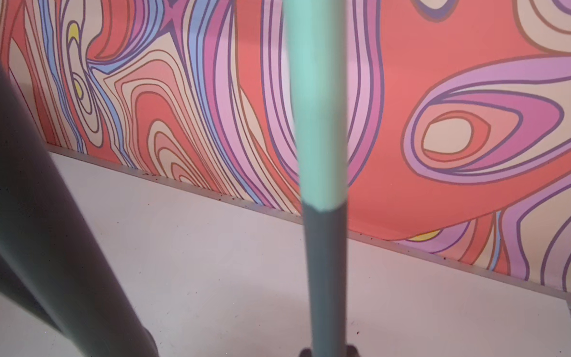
Is point (24, 23) less than 10 inches from the camera? No
So how far away from us is point (132, 31) in this picture? Approx. 22.2 inches
Depth reading at point (183, 161)? Approx. 26.2 inches
So how far away from us is point (390, 333) in this picture? Approx. 15.6 inches
